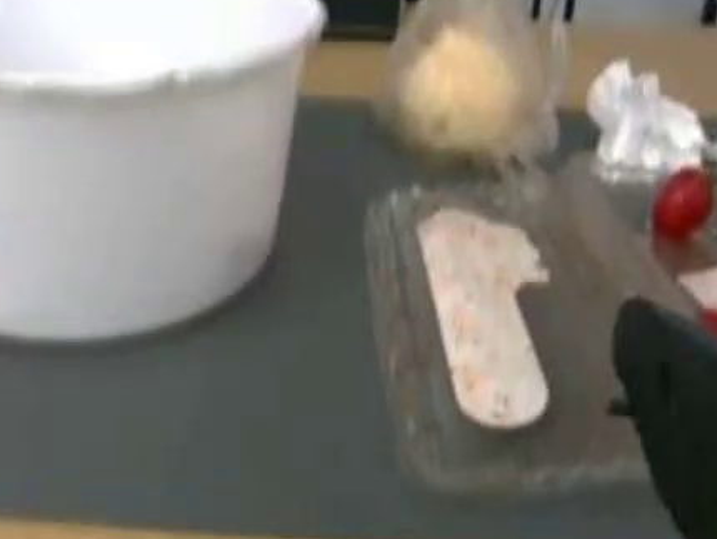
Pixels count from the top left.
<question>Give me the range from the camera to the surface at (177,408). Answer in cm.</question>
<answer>30.3 cm</answer>
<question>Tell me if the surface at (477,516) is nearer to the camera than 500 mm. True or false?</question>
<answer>true</answer>
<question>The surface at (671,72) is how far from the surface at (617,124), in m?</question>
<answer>0.264 m</answer>
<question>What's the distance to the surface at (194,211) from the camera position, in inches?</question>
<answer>12.6 in</answer>
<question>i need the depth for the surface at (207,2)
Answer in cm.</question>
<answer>45.5 cm</answer>
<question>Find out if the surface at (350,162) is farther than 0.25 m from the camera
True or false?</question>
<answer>true</answer>
